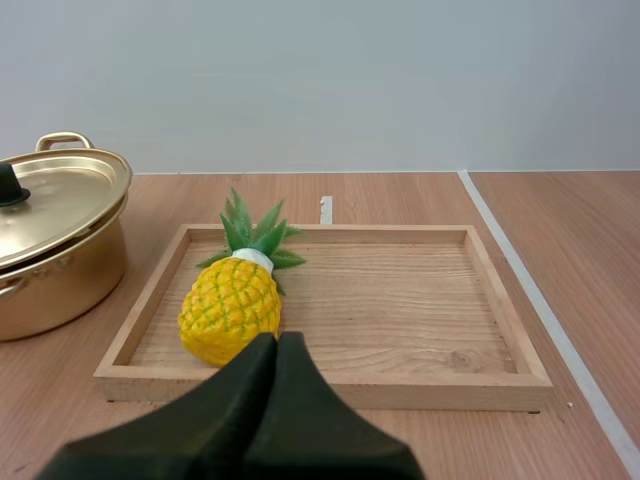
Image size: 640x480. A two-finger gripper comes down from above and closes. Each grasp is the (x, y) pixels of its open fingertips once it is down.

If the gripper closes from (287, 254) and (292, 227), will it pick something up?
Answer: No

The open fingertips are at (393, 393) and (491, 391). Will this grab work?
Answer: No

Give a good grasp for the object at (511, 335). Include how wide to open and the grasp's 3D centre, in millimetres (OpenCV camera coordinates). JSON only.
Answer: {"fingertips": [[473, 297], [514, 297]], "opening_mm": 30, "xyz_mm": [126, 39, 283]}

